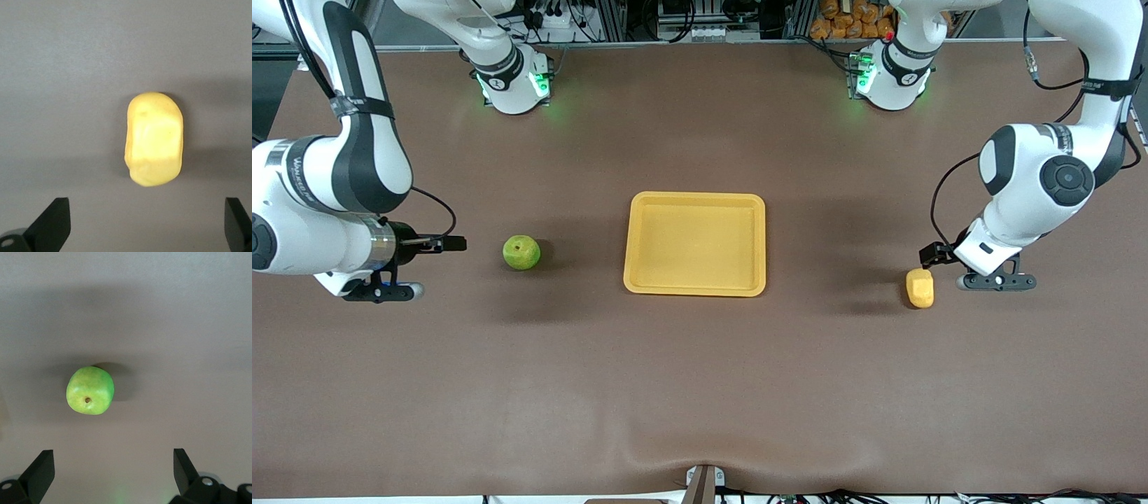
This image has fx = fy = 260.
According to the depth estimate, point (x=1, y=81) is 29.9 cm from the camera.
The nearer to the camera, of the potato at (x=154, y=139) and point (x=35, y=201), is the potato at (x=154, y=139).
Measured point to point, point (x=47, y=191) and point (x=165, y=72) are 18.7 cm apart.
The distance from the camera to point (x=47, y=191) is 31.4 cm.
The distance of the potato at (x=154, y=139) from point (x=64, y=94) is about 11.9 cm.
